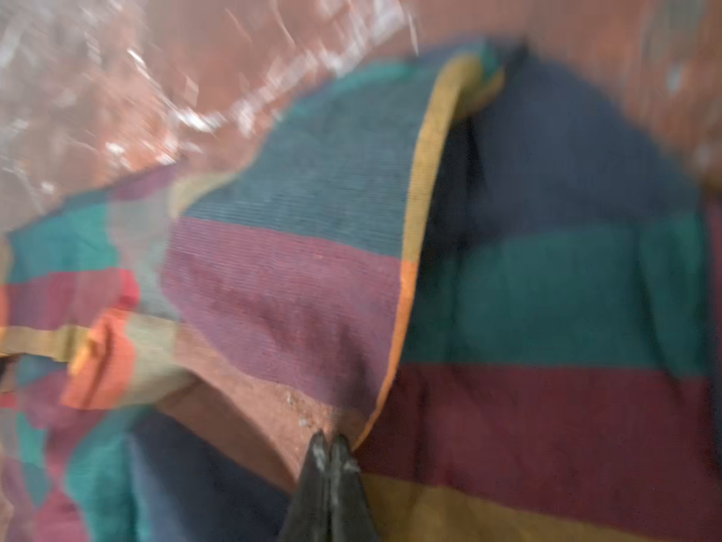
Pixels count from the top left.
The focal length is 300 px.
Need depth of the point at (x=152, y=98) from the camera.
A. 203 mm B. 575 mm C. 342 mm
A.
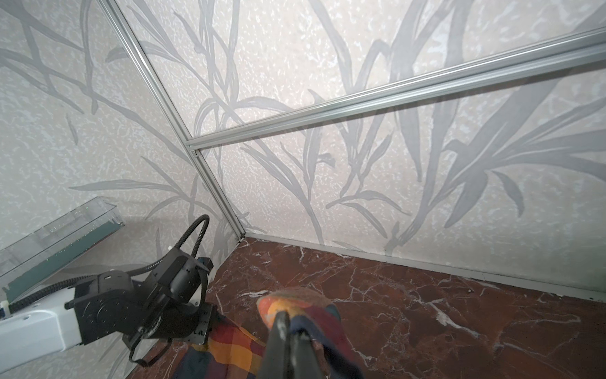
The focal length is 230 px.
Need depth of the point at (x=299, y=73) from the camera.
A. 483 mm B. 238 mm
A.
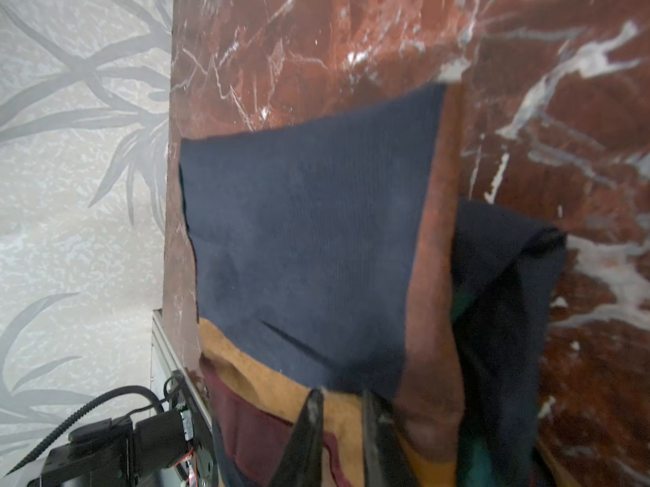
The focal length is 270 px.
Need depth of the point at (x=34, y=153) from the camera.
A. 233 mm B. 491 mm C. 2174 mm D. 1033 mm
B.
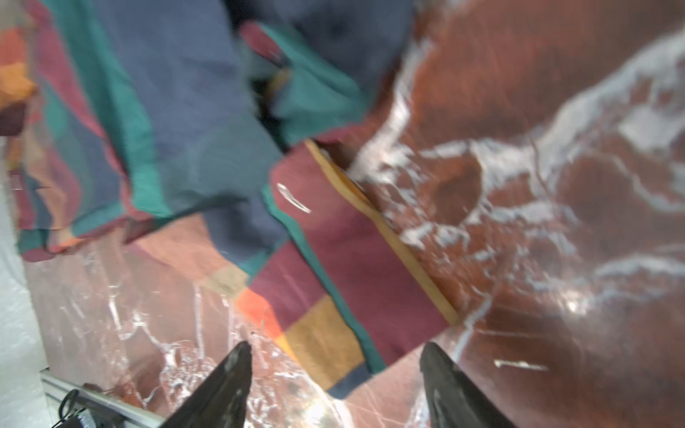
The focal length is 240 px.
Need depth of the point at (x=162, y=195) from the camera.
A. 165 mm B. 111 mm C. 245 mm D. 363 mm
A.
